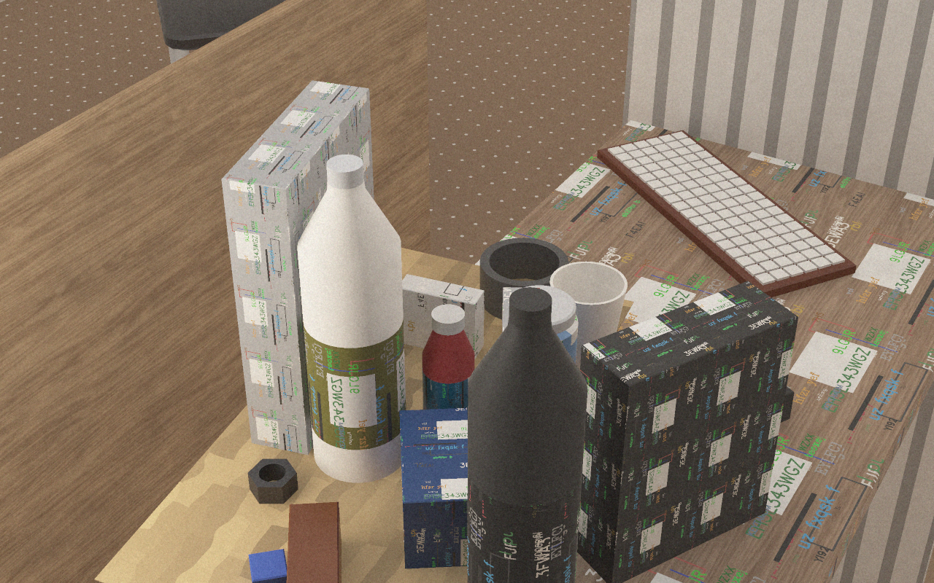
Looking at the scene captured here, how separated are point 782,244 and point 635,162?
0.797 feet

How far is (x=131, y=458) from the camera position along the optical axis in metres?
1.68

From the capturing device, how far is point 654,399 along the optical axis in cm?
105.9

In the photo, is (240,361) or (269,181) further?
(240,361)

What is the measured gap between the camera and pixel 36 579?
5.210 feet

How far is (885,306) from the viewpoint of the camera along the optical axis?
4.919 feet

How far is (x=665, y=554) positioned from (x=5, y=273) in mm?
721

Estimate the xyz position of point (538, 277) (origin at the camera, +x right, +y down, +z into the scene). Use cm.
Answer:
(7.9, -1.6, 153.5)

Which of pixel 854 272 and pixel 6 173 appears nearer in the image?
pixel 6 173

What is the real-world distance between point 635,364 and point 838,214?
698mm

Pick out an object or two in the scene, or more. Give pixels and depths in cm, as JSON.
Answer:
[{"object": "nut", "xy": [272, 473], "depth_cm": 126.0}, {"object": "box", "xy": [435, 487], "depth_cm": 114.5}]

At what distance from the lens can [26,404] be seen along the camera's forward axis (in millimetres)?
1485

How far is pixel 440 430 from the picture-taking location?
3.955ft

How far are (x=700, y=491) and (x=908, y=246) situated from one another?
0.59 meters

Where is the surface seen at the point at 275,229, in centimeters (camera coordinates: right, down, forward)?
(-16.1, -5.2, 115.6)

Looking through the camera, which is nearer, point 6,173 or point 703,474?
point 703,474

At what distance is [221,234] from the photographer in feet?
5.58

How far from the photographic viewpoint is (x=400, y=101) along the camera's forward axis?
198.6 centimetres
